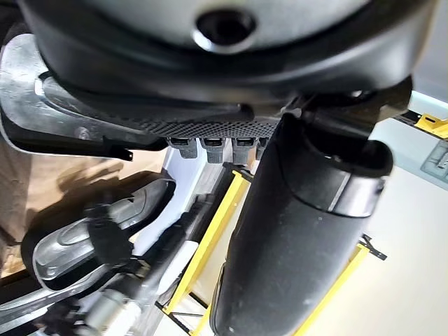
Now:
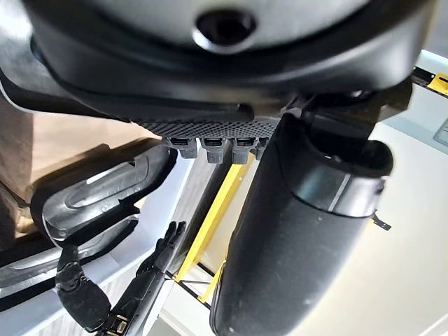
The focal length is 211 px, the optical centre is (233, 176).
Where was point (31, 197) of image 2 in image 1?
[23, 235]
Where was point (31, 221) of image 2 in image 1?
[19, 260]
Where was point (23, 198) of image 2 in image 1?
[14, 236]
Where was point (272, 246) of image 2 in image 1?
on the gripper
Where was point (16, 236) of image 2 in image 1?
[2, 275]
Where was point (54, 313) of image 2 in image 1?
out of view
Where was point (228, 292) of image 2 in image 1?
on the gripper
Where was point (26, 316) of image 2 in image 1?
out of view
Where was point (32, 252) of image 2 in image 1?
[18, 293]
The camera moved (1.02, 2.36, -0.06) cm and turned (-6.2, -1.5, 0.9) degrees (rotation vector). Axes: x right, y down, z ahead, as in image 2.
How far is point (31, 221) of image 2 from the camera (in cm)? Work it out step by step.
Match in image 1: (19, 260)
Lens distortion: small
Without the rotation = (19, 260) rotated by (6.2, 1.5, -0.9) degrees = (38, 236)
Shift in y = 236 − 221 = 15 px
Pixels from centre = 236 − 176 = 60 px
Depth = (focal length × move down − pixels from centre × move ahead) ÷ shift = (211 × 2.36 − 60 × (-0.06)) ÷ 15 = (497.96 − (-3.6)) ÷ 15 = 501.56 ÷ 15 = 33.4 cm
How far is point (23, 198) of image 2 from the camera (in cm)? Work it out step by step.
Match in image 1: (14, 236)
Lens distortion: small
Without the rotation = (14, 236) rotated by (6.2, 1.5, -0.9) degrees = (31, 214)
Shift in y = 214 − 198 = 16 px
Pixels from centre = 214 − 176 = 38 px
Depth = (focal length × move down − pixels from centre × move ahead) ÷ shift = (211 × 2.36 − 38 × (-0.06)) ÷ 16 = (497.96 − (-2.28)) ÷ 16 = 500.24 ÷ 16 = 31.3 cm
